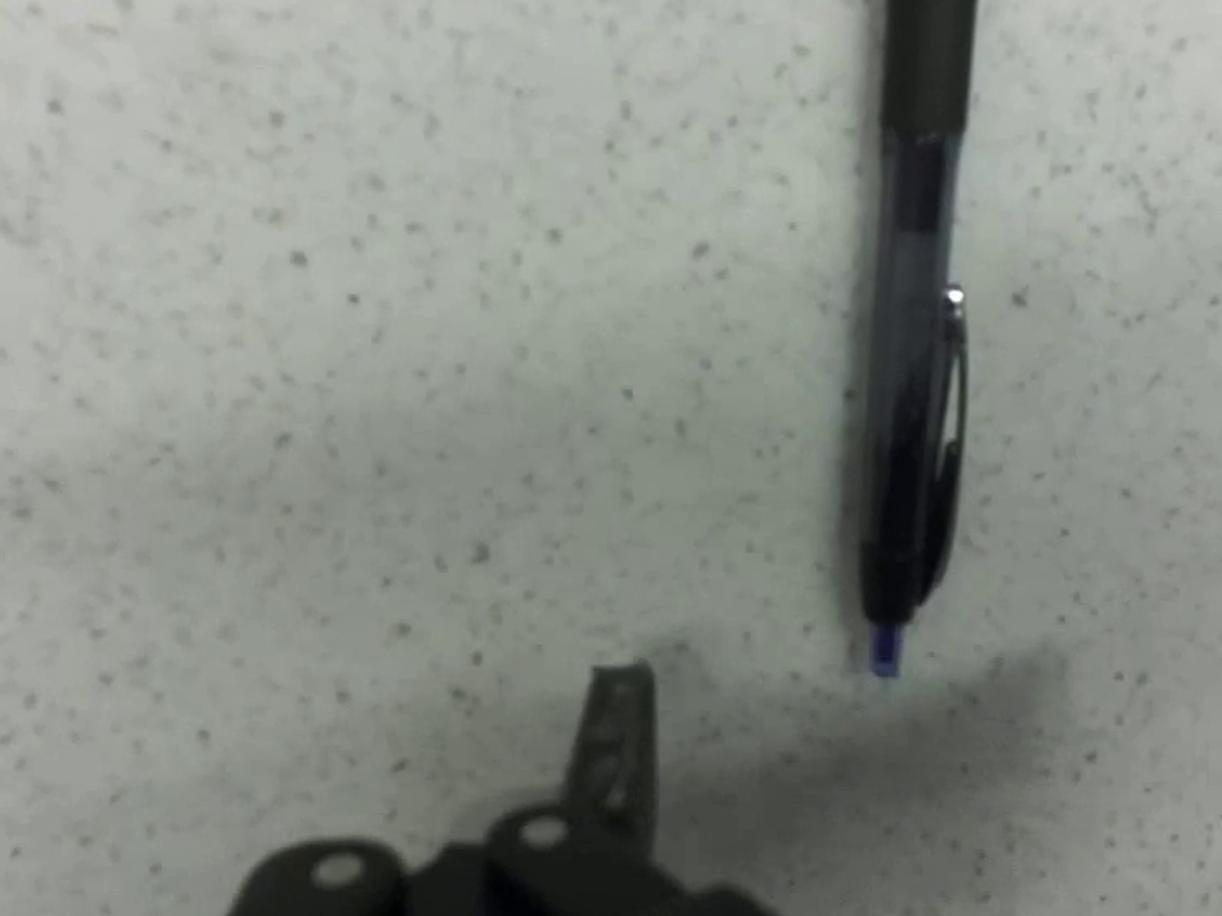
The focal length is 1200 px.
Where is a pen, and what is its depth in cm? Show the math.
Location: (913, 388)
Edges: (867, 323), (963, 327)
Size in the image = √((963 - 867)² + (327 - 323)²) = 96 px
Physical size ≈ 1.5 cm
Depth = focal length · physical size / size in the image = 1200 · 1.5 / 96 = 18.8 cm
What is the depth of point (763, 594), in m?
0.191
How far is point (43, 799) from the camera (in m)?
0.182
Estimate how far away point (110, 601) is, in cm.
17.3
